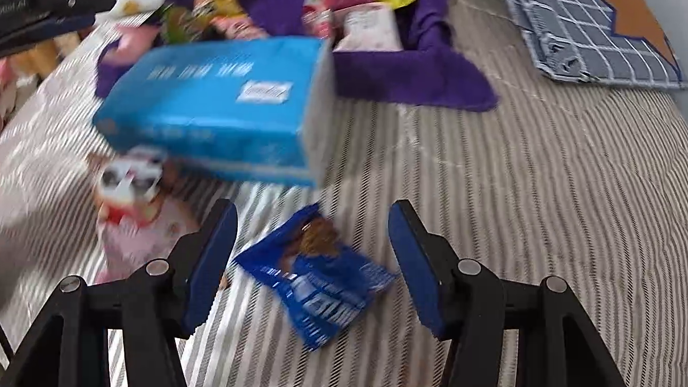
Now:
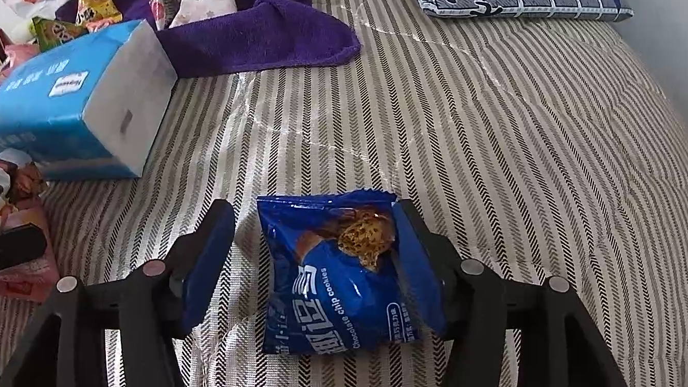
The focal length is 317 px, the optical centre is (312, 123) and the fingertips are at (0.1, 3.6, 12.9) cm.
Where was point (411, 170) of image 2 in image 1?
[539, 208]
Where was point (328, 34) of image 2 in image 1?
[476, 84]
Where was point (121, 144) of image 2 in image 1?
[313, 156]
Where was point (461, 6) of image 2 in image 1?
[571, 74]
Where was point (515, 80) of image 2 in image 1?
[604, 142]
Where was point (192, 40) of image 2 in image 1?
[365, 68]
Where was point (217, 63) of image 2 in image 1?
[381, 92]
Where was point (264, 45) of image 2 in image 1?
[424, 84]
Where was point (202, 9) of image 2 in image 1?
[369, 39]
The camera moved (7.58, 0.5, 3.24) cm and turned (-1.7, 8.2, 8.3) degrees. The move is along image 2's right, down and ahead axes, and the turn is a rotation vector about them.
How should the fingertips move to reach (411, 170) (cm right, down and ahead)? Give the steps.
Same point in image 1: (539, 208)
Lens distortion: too large to triangulate
Estimated depth ≈ 13.9 cm
Right of the camera ≈ 4.5 cm
Down from the camera ≈ 2.2 cm
From the fingertips = (right, down, depth) - fingertips = (4.5, 2.2, 13.9) - (0.1, 3.6, 12.9) = (4.4, -1.4, 1.0) cm
Between the fingers? maybe
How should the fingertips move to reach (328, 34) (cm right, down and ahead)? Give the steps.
Same point in image 1: (476, 84)
Lens distortion: too large to triangulate
Estimated depth ≈ 19.6 cm
Right of the camera ≈ 1.0 cm
Down from the camera ≈ -5.7 cm
From the fingertips = (right, down, depth) - fingertips = (1.0, -5.7, 19.6) - (0.1, 3.6, 12.9) = (0.9, -9.3, 6.7) cm
Between the fingers? no
